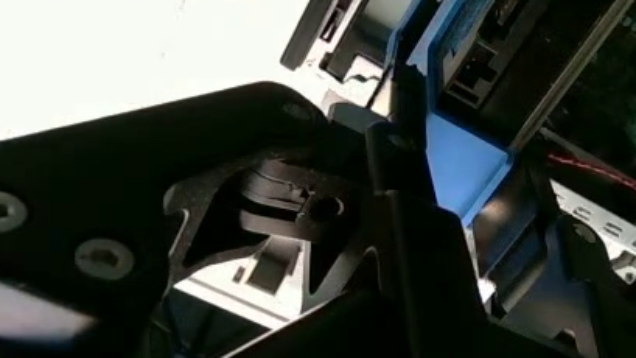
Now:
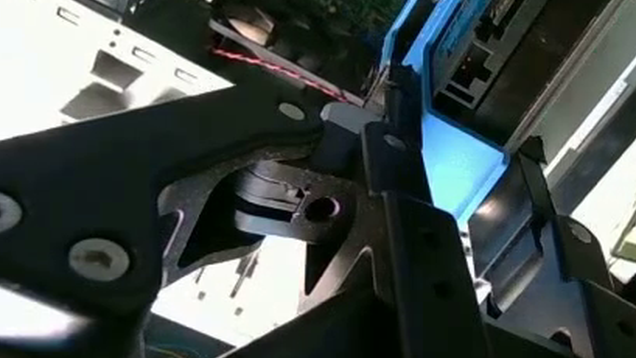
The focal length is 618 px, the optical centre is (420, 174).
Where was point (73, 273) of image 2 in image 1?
on the gripper
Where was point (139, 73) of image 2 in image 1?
hidden
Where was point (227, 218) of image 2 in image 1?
on the gripper
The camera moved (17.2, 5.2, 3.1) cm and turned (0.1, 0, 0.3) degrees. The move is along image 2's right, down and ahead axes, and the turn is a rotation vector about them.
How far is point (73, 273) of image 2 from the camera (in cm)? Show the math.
Match in image 1: it moves with the camera, so can't triangulate
Depth ≈ 6.4 cm
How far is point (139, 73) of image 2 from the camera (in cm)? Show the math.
Match in image 1: hidden, so can't triangulate
Depth ≈ 46.4 cm
